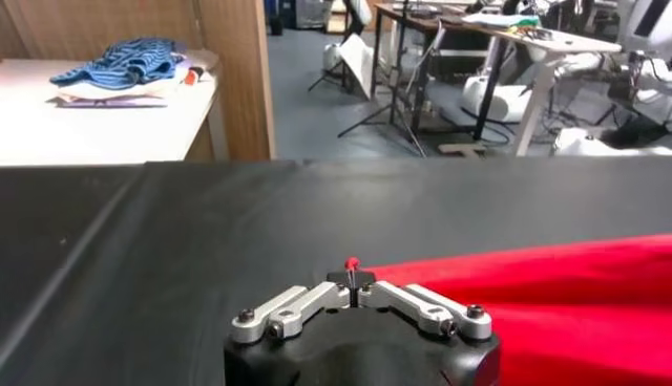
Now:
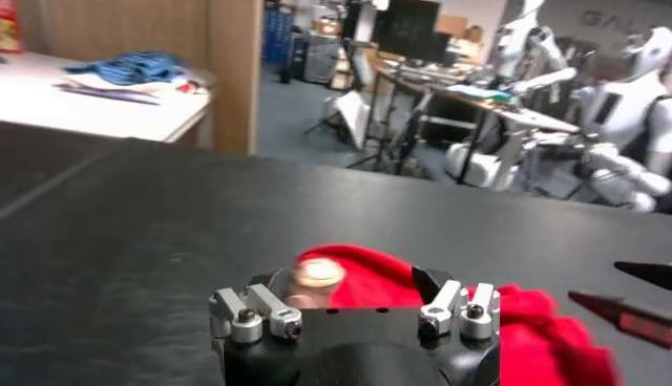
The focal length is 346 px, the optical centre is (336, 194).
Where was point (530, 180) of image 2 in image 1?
[555, 105]
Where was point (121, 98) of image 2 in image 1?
[122, 105]
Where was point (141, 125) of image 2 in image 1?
[154, 138]
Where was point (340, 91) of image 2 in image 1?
[338, 35]
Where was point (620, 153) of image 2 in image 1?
[668, 68]
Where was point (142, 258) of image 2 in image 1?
[213, 350]
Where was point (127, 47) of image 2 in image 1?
[111, 34]
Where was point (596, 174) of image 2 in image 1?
[642, 96]
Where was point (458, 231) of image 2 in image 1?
[550, 226]
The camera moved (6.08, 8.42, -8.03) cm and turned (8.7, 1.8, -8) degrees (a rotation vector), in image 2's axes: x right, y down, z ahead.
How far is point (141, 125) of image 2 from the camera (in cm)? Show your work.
In image 1: (154, 138)
Lens distortion: small
With the camera's turn undone = (154, 138) rotated by (-8.7, -1.8, 8) degrees = (149, 165)
Shift in y = 165 - 125 = 40 px
Pixels from centre = 165 - 194 = -29 px
Depth = (focal length * move down - pixels from centre * move ahead) / shift = (346 * 8.42 - (-29) * (-8.03)) / 40 = (2913.32 - 232.87) / 40 = 2680.45 / 40 = 67.0 cm
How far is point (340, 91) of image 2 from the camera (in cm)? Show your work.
In image 1: (338, 35)
Lens distortion: small
With the camera's turn undone = (338, 35) rotated by (-8.7, -1.8, 8) degrees = (345, 96)
Shift in x = 345 - 340 = 5 px, too small to triangulate
Depth by eye ~ 587.8 cm
